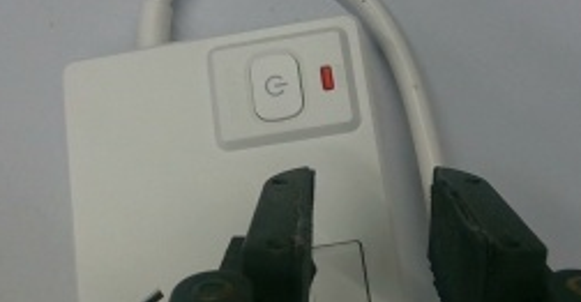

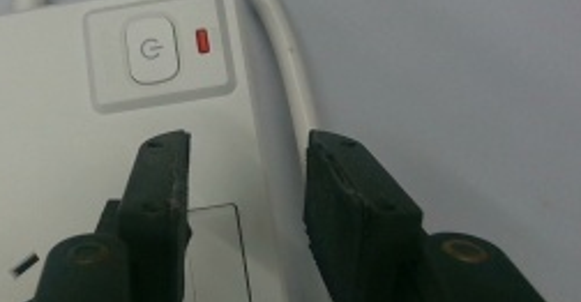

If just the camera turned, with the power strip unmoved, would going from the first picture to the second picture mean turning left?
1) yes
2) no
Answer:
2)
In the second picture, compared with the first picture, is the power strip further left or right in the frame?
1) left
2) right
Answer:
1)
